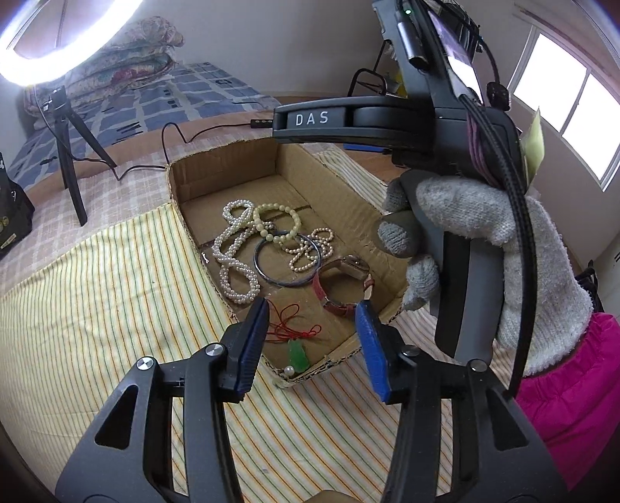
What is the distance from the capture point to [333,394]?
179 mm

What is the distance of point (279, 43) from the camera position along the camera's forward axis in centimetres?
120.4

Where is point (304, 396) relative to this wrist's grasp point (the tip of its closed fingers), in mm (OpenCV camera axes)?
(-5, 96, 44)

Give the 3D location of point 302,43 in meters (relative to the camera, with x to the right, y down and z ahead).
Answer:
(-0.059, -1.460, 1.278)

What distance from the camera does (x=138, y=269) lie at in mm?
206

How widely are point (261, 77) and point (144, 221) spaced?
1623 mm

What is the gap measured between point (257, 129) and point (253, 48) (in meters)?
1.291

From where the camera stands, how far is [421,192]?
9.1 centimetres

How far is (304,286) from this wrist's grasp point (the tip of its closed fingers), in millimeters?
104

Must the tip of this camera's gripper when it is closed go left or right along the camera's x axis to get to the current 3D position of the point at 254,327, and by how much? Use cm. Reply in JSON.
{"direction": "left", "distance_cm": 2.3}

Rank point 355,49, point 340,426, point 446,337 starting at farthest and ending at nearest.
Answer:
1. point 355,49
2. point 340,426
3. point 446,337

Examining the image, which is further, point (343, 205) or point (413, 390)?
point (343, 205)

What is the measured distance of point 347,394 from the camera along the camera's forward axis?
0.595 feet

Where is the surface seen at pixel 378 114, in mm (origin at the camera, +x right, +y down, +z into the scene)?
(27, -52, 83)

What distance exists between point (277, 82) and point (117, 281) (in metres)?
1.786

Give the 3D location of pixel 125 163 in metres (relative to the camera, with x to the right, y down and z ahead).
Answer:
(-0.322, -0.141, 0.305)

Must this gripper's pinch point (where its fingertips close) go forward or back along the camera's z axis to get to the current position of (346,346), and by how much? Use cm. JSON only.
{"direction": "forward", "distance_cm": 4.8}

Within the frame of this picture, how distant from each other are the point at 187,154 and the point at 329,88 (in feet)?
6.175

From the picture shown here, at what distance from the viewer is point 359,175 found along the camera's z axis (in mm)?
394

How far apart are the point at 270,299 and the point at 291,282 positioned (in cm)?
2.9

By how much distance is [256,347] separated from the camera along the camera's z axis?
0.087 metres

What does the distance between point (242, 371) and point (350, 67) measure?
2.265 meters

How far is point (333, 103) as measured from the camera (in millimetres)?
96

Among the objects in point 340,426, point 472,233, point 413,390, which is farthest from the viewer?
point 340,426

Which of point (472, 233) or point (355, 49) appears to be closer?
point (472, 233)

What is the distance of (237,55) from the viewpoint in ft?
3.710

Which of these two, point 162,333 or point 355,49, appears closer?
point 162,333
